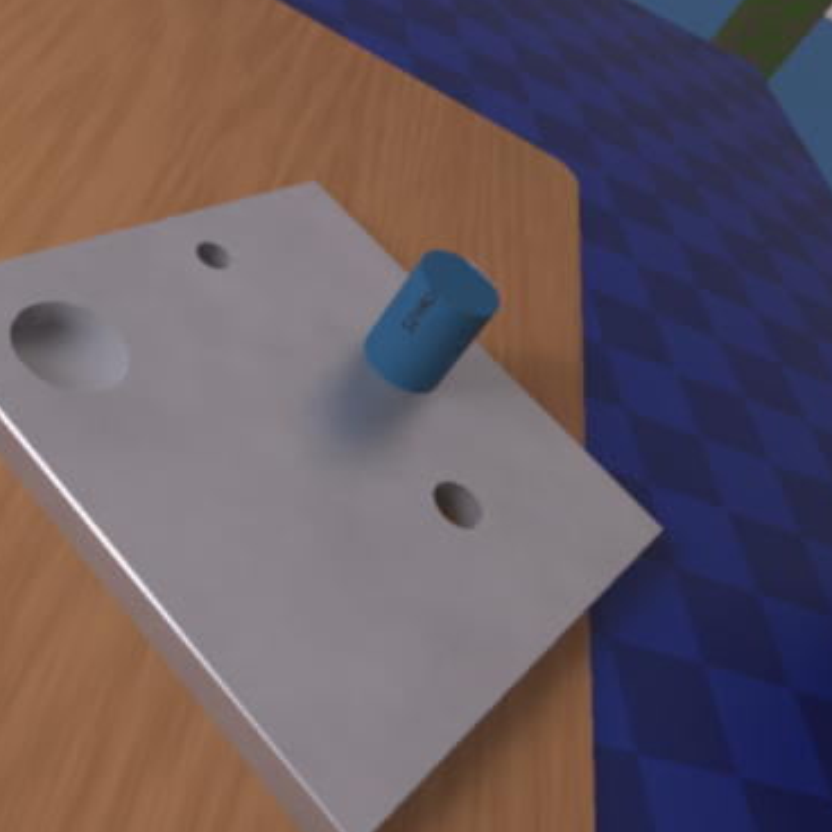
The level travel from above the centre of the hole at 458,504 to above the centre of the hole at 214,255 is 0.120 meters.
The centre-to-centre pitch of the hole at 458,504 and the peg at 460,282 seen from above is 0.063 meters.
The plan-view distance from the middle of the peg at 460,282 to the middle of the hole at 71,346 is 0.125 meters.
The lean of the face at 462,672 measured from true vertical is 90°.
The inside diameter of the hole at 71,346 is 0.036 meters.
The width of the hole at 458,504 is 0.019 meters.
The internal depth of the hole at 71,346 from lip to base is 0.010 meters.
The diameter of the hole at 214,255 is 0.014 meters.
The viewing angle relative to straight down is 53°.
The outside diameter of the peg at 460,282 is 0.031 meters.
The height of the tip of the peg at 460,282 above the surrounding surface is 0.040 meters.
